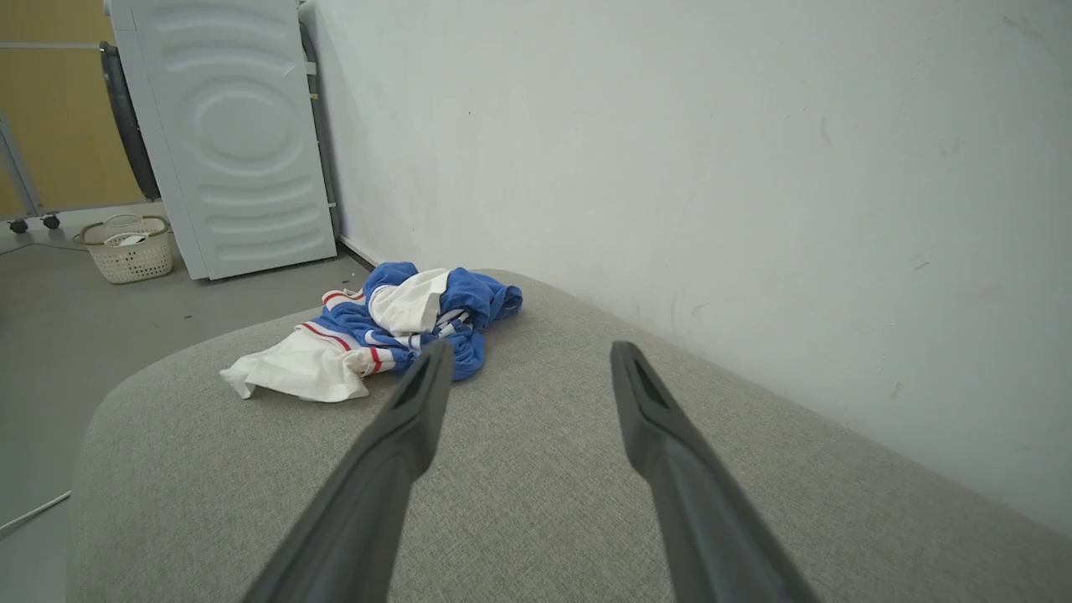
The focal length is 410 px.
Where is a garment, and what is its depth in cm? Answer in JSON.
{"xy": [411, 308], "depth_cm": 35.8}
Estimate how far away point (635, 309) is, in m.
0.636
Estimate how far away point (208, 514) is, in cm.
24.6
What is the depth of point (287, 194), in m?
1.410
